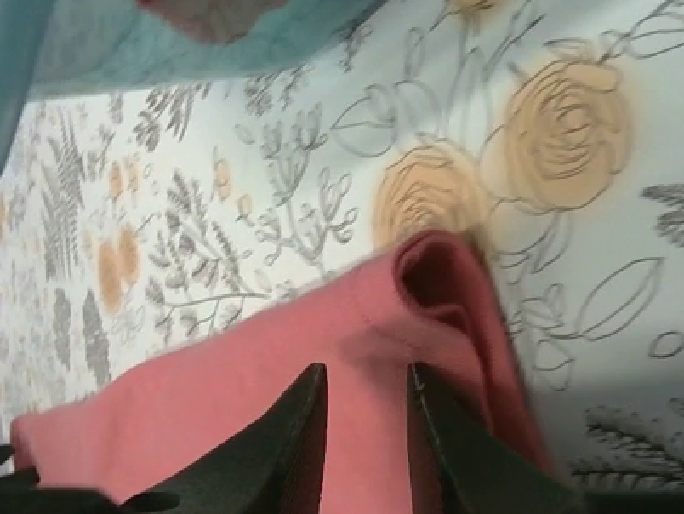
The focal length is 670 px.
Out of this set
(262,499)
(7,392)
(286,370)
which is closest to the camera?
(262,499)

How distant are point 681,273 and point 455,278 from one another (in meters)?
0.05

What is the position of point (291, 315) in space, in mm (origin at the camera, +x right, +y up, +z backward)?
(-14, -17, -190)

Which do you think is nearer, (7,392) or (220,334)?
(220,334)

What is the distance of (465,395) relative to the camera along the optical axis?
13.4 cm

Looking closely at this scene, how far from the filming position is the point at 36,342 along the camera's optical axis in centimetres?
57.5

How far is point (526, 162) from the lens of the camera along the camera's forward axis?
0.12 meters

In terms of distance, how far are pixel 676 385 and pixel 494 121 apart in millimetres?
59

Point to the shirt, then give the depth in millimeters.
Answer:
[220, 390], 231 millimeters

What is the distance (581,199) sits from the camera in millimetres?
115

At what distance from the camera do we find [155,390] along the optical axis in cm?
28.9

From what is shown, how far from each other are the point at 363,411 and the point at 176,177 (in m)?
0.15

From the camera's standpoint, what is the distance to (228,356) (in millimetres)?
226

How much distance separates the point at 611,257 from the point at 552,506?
2.09 inches

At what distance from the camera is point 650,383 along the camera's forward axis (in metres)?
0.11

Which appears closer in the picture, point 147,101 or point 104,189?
point 147,101

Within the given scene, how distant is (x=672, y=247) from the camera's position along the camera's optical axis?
102 mm

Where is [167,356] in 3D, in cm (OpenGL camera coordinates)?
(-7.3, -4.2, -28.0)
